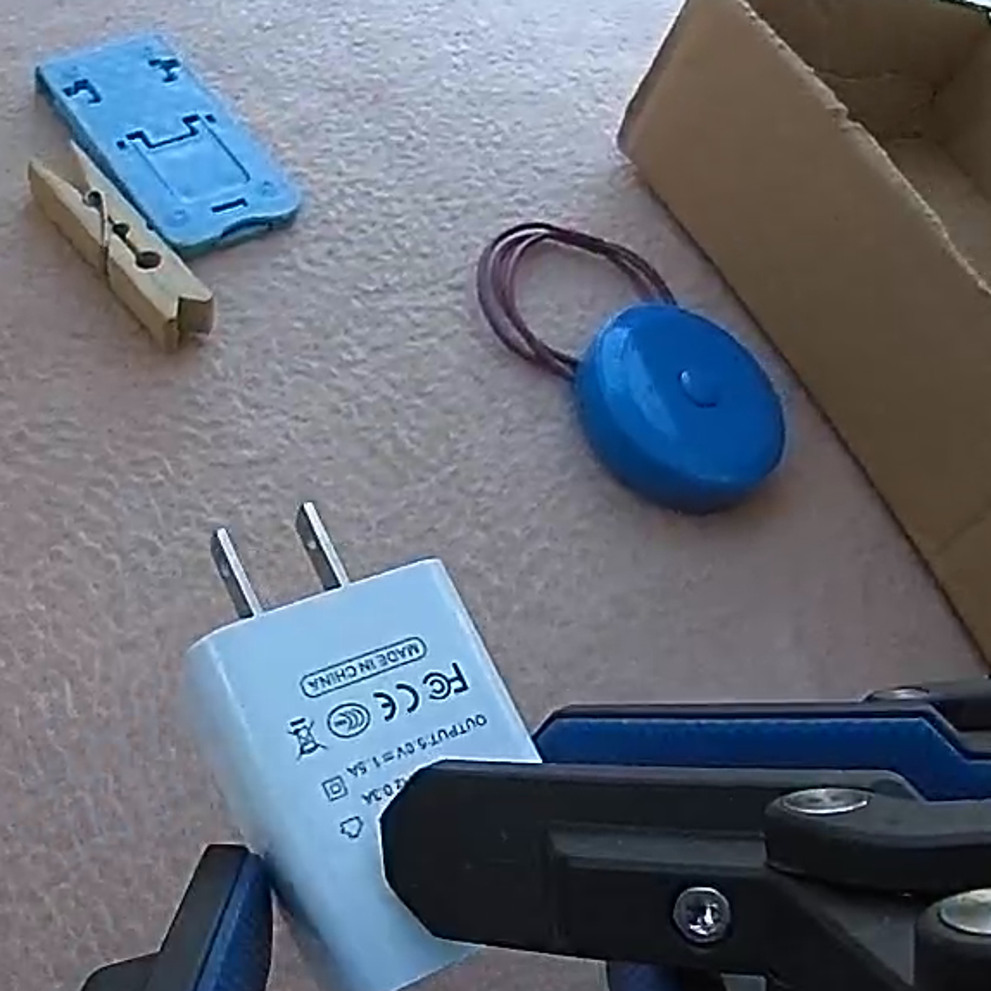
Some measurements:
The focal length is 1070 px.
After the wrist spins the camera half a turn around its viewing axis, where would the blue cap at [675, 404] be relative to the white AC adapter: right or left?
left
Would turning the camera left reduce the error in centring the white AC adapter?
yes
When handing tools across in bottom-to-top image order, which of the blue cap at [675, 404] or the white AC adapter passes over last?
the blue cap
